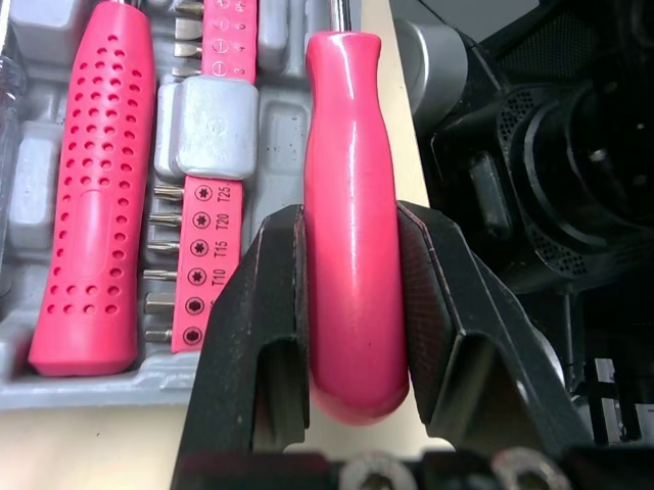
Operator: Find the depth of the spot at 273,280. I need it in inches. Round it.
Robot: 3 inches
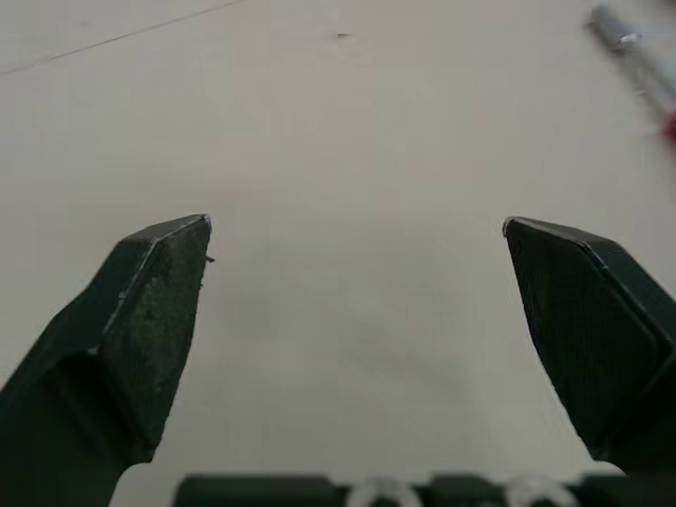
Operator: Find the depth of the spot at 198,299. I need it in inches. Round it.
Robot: 4 inches
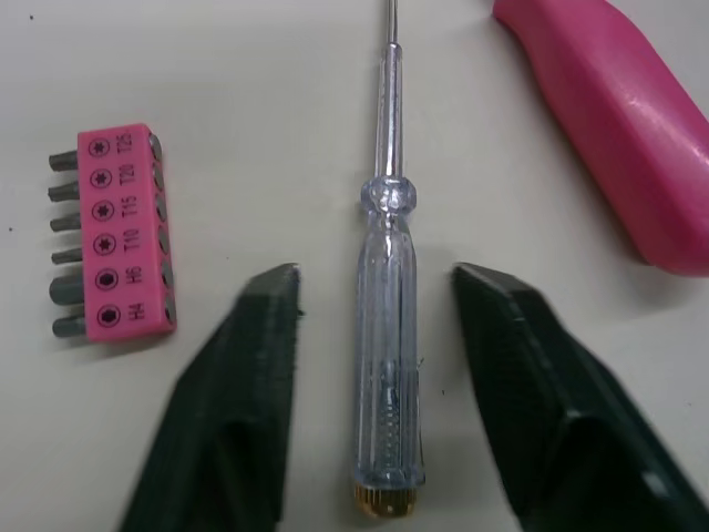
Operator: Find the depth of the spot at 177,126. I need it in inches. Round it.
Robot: 4 inches
